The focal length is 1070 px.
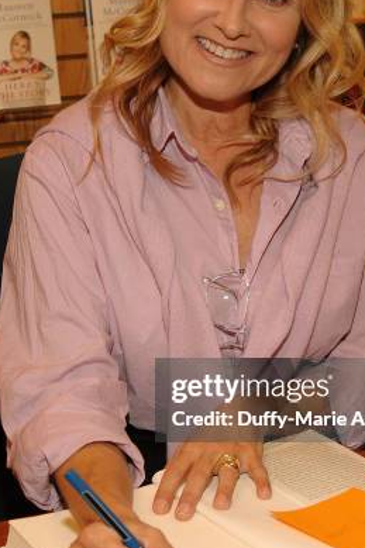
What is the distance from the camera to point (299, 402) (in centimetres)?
177

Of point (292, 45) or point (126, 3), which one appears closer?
point (292, 45)

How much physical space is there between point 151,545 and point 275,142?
42.4 inches

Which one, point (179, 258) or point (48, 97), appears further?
point (48, 97)

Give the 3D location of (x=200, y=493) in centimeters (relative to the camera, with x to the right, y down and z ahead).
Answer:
(2, 25, 123)

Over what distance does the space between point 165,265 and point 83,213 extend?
153mm

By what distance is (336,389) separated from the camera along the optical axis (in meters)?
1.84

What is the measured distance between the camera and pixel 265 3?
6.00 feet

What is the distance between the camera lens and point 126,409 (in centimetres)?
155

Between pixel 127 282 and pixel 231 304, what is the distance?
0.19 meters

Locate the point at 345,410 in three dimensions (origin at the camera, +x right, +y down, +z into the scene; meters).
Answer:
(0.28, 0.23, 1.80)

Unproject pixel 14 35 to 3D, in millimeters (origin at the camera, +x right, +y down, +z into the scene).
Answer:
(-468, -666, 2999)

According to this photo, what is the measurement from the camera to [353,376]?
1.84 m

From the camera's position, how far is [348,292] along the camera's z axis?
5.97 ft

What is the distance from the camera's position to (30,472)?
142 cm

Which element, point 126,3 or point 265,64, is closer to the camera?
point 265,64

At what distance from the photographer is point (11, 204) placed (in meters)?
1.92

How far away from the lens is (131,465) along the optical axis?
1.46m

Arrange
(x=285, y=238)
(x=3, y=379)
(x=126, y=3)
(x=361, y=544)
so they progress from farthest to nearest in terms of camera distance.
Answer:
(x=126, y=3) → (x=285, y=238) → (x=3, y=379) → (x=361, y=544)

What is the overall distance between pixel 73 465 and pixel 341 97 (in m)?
1.12

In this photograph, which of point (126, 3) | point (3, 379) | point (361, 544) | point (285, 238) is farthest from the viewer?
point (126, 3)

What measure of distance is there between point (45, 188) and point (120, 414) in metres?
0.40

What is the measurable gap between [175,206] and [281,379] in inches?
13.3
